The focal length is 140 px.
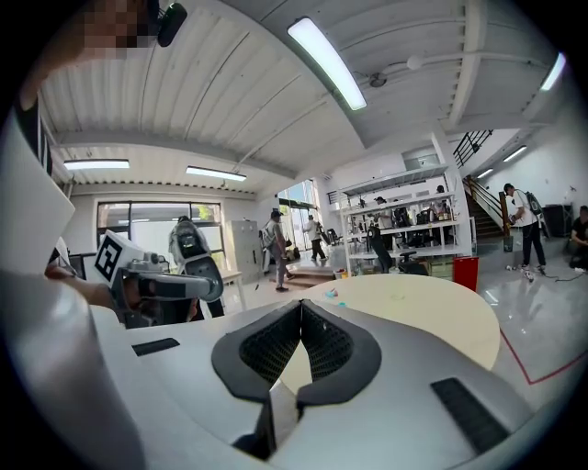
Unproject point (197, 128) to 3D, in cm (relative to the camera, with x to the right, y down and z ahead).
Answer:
(-149.1, -155.3, 144.8)

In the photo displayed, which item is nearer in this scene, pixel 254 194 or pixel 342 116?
pixel 342 116

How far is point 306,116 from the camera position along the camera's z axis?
5.554 feet

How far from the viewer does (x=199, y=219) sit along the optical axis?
3.595 metres

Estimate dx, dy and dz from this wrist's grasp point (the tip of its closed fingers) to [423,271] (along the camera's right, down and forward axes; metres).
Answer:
(1.494, 0.393, 1.231)

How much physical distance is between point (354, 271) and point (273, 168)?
282.2cm

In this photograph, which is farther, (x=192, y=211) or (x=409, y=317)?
(x=192, y=211)

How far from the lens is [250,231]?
4088 millimetres

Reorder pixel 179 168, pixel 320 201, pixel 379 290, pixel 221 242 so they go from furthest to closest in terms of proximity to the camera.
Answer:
pixel 320 201 > pixel 221 242 > pixel 179 168 > pixel 379 290

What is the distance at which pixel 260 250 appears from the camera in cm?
434.3

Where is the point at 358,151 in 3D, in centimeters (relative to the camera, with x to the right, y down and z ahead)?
(121.5, -173.3, 253.5)

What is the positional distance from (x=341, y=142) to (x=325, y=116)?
0.827 m

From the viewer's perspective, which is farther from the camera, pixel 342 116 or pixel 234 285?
pixel 234 285

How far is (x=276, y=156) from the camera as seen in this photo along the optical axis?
8.836 ft

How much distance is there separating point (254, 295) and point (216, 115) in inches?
130.08

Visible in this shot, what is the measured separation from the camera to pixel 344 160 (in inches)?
108.72

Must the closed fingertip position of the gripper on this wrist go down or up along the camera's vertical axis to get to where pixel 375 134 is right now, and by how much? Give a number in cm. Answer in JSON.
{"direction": "up", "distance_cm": 198.1}

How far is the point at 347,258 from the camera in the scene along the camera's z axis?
94.08 inches

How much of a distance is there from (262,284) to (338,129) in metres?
3.879

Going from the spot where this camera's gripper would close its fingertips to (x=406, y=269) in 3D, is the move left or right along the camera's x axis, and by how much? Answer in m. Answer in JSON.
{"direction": "right", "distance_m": 1.185}

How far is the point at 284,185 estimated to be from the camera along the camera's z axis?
3.906m

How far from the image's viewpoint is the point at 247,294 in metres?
2.943

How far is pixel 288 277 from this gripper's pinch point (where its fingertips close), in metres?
3.657

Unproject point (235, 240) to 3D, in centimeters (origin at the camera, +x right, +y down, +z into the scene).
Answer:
(-180.5, 17.7, 365.9)

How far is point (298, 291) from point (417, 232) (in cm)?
267.5

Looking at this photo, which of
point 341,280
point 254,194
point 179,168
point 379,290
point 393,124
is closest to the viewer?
point 379,290

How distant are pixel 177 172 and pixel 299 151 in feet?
9.040
